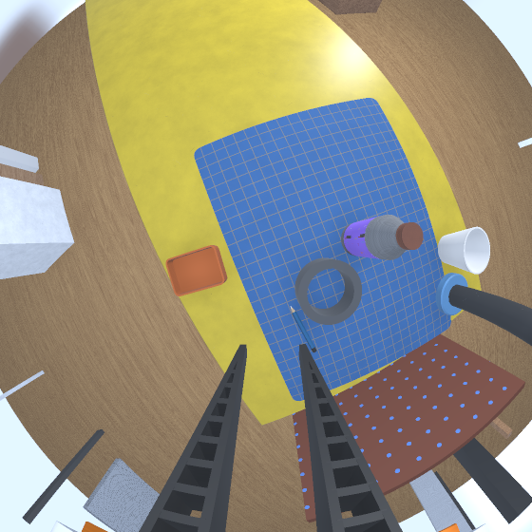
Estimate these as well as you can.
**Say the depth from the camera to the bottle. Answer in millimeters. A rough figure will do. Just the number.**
256

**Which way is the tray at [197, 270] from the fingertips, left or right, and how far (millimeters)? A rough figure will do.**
left by 131

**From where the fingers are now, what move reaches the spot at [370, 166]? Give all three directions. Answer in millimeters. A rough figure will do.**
right by 180, up by 161, forward by 299

